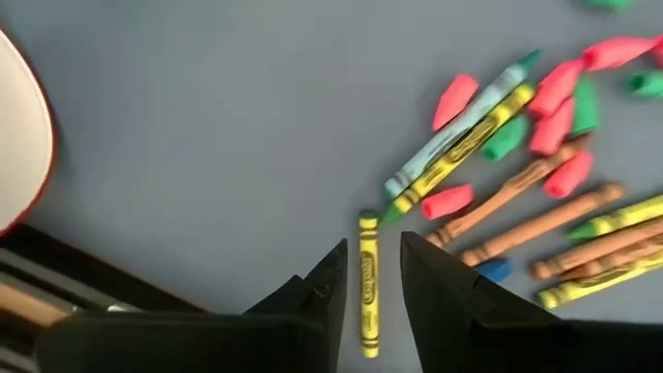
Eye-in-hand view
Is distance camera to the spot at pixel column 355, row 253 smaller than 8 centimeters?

No.

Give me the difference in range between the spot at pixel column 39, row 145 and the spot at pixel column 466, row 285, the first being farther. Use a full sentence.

The spot at pixel column 39, row 145 is farther from the camera than the spot at pixel column 466, row 285 by 9.0 centimeters.

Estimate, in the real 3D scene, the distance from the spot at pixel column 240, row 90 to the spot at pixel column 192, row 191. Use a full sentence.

The straight-line distance between the spot at pixel column 240, row 90 and the spot at pixel column 192, row 191 is 5.8 centimeters.

